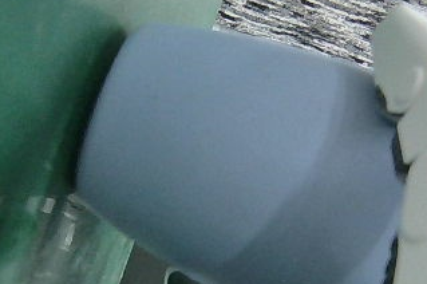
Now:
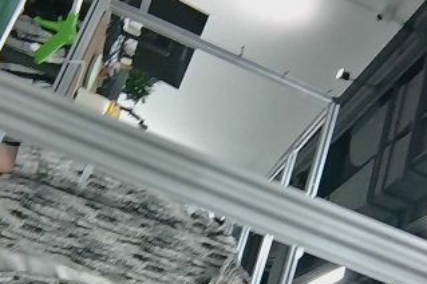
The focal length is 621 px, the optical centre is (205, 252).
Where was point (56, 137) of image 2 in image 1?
out of view
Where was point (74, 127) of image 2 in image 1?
out of view
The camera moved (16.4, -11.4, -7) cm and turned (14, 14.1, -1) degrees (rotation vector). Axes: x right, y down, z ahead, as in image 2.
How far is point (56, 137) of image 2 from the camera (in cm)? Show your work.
Same point in image 1: out of view, so can't triangulate
Depth ≈ 68.8 cm
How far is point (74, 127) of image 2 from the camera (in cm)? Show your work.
Same point in image 1: out of view, so can't triangulate
Depth ≈ 68.6 cm
